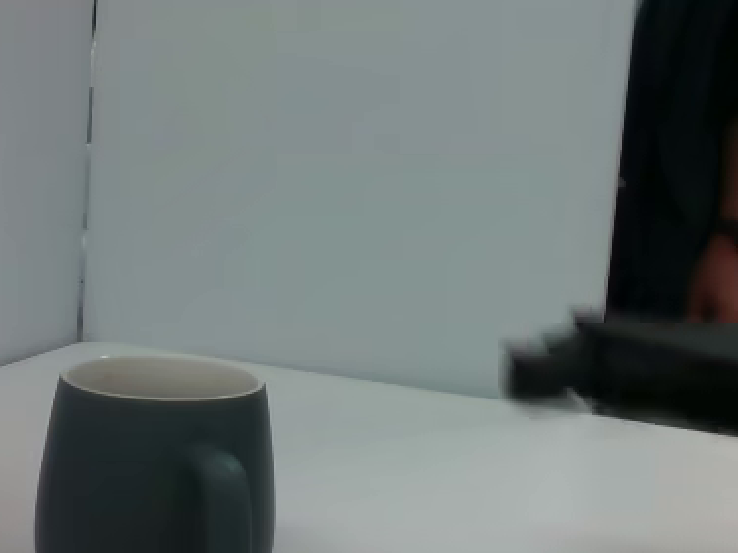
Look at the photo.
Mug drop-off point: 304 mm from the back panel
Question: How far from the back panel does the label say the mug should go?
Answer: 304 mm

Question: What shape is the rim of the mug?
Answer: Round

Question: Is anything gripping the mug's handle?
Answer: No, nothing is

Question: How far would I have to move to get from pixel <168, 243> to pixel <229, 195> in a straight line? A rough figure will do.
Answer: ~6 centimeters.

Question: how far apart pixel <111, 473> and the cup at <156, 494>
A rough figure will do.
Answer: ~2 centimeters.

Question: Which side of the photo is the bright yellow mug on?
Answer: The mug is on the left, but it's dark grey-green, not bright yellow.

